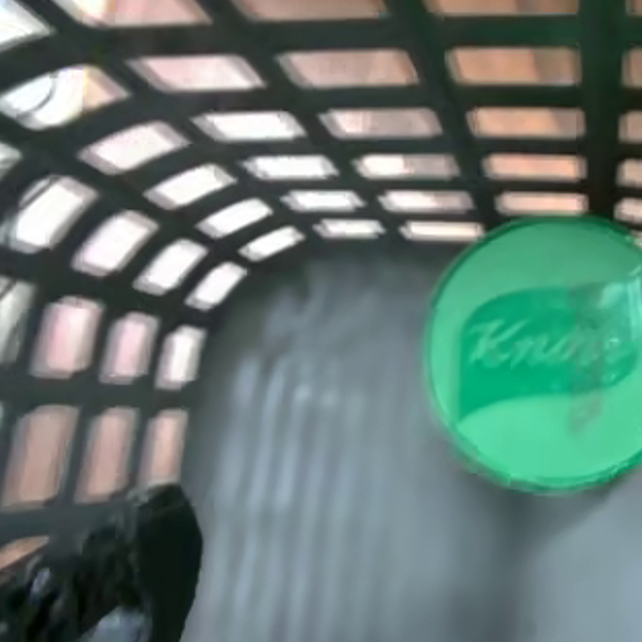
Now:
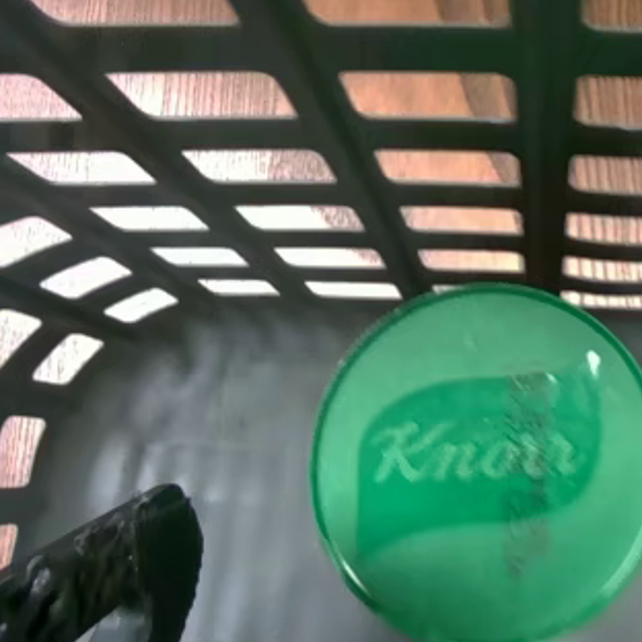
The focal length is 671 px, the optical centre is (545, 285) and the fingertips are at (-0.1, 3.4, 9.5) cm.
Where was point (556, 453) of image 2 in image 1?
[608, 346]
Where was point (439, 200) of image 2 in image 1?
[519, 150]
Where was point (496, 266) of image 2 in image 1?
[565, 207]
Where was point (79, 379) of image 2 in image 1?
[223, 303]
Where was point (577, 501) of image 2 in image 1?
[623, 381]
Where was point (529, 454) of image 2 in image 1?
[587, 345]
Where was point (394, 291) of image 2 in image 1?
[478, 229]
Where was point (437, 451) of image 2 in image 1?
[518, 341]
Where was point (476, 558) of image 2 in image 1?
[547, 419]
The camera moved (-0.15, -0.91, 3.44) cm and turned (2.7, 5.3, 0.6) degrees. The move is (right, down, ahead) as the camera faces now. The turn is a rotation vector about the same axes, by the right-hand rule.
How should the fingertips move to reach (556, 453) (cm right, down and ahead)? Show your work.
In image 1: (608, 346)
Lens distortion: small
Corrected for the turn = (608, 346) rotated by (-2.7, -5.3, -0.6) degrees = (547, 377)
Disparity in y = 377 − 453 = -76 px
Pixels from centre = 377 − 285 = 92 px
Depth = (focal length × move down − pixels from centre × move ahead) ÷ disparity = (671 × (-0.91) − 92 × 3.44) ÷ (-76) = (-610.61 − 316.48) ÷ (-76) = -927.09 ÷ (-76) = 12.2 cm
Right of the camera = (x − centre x) × depth ÷ focal length = (556 − 545) × 12.2 ÷ 671 = 0.2 cm
Down from the camera = (y − centre y) × depth ÷ focal length = (453 − 285) × 12.2 ÷ 671 = 3.1 cm
From the fingertips = (right, down, depth) − fingertips = (0.2, 3.1, 12.2) − (-0.1, 3.4, 9.5) = (0.3, -0.3, 2.7) cm
Between the fingers? no
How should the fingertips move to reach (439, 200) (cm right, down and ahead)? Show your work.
In image 1: (519, 150)
Lens distortion: small
Corrected for the turn = (519, 150) rotated by (-2.7, -5.3, -0.6) degrees = (456, 182)
Disparity in y = 182 − 200 = -18 px
Pixels from centre = 182 − 285 = -103 px
Depth = (focal length × move down − pixels from centre × move ahead) ÷ disparity = (671 × (-0.91) − (-103) × 3.44) ÷ (-18) = (-610.61 − (-354.32)) ÷ (-18) = -256.29 ÷ (-18) = 14.2 cm
Right of the camera = (x − centre x) × depth ÷ focal length = (439 − 545) × 14.2 ÷ 671 = -2.2 cm
Down from the camera = (y − centre y) × depth ÷ focal length = (200 − 285) × 14.2 ÷ 671 = -1.8 cm
From the fingertips = (right, down, depth) − fingertips = (-2.2, -1.8, 14.2) − (-0.1, 3.4, 9.5) = (-2.1, -5.2, 4.7) cm
Between the fingers? no
